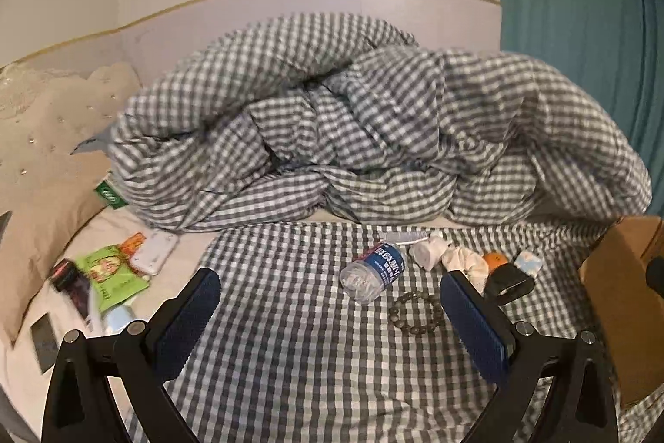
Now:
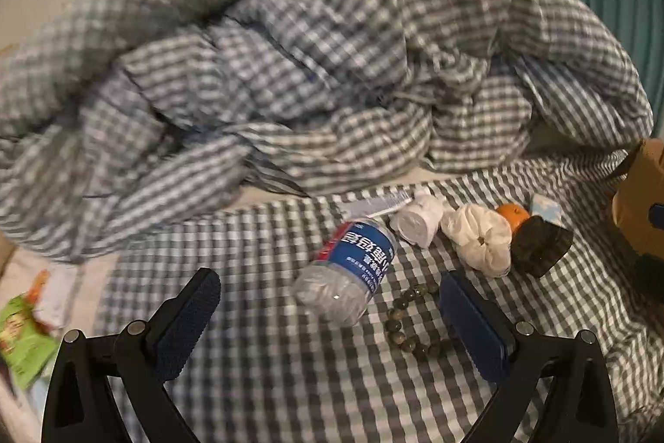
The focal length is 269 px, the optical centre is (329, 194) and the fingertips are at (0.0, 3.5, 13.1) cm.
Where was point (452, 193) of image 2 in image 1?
[459, 238]
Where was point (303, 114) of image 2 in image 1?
[366, 167]
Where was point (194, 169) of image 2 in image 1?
[287, 190]
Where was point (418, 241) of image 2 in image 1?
[424, 265]
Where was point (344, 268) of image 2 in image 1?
[371, 267]
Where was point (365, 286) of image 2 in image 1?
[381, 281]
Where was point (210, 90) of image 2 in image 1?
[307, 140]
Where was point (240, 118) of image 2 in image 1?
[324, 163]
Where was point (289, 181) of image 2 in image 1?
[349, 211]
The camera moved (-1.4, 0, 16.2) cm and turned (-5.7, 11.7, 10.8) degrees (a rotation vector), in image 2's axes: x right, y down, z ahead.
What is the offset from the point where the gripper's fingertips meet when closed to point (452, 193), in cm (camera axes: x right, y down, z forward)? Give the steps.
Same point in image 1: (459, 238)
Lens distortion: too large to triangulate
Depth by eye ~ 33.1 cm
Right of the camera ~ 16.2 cm
Down from the camera ~ -0.2 cm
Offset = (right, down, depth) - fingertips = (16.2, -0.2, 33.1) - (0.0, 3.5, 13.1) = (16.2, -3.7, 20.0) cm
Would closing now pinch that exact spot? no
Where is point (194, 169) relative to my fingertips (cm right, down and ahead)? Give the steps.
Same point in image 1: (287, 190)
Lens distortion: too large to triangulate
Depth by eye ~ 28.9 cm
Right of the camera ~ -16.1 cm
Down from the camera ~ -2.9 cm
Offset = (right, down, depth) - fingertips = (-16.1, -2.9, 28.9) - (0.0, 3.5, 13.1) = (-16.1, -6.4, 15.8) cm
Would closing now pinch that exact spot? no
